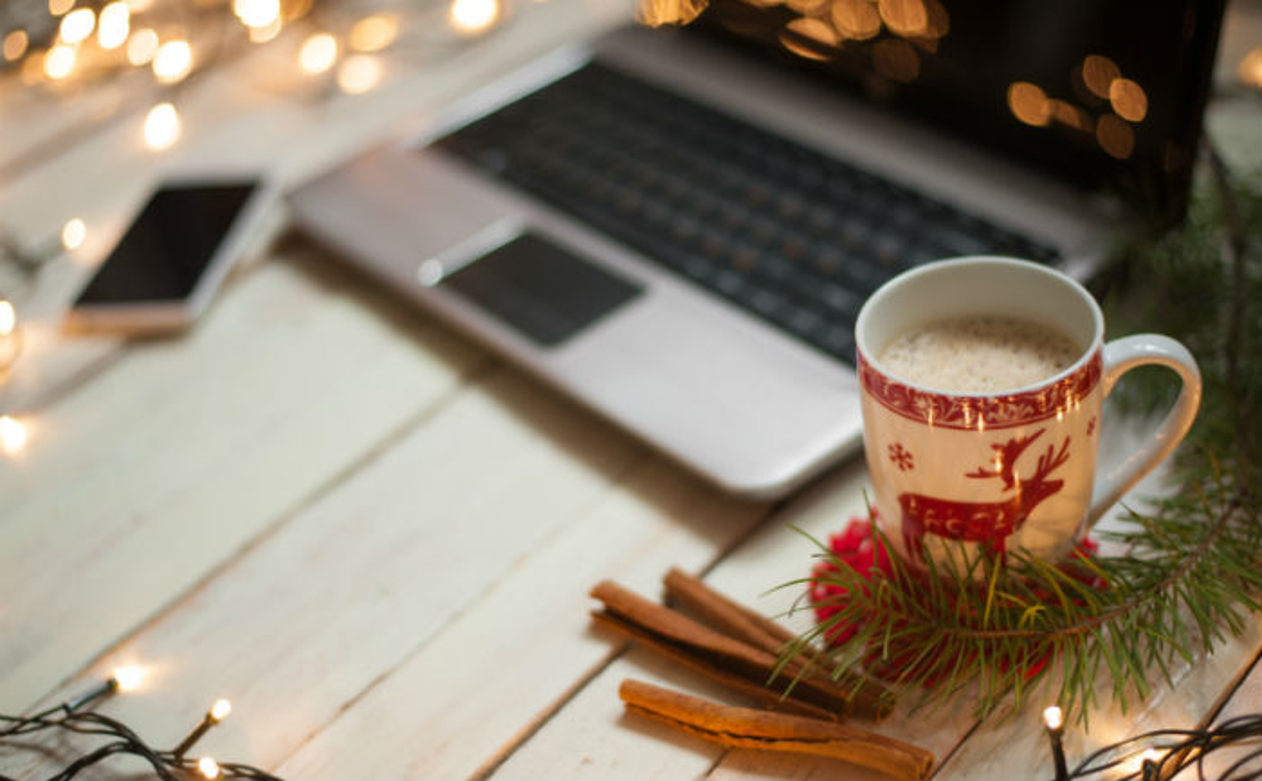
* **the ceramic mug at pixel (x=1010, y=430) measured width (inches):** 4
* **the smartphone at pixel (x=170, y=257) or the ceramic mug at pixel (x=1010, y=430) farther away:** smartphone
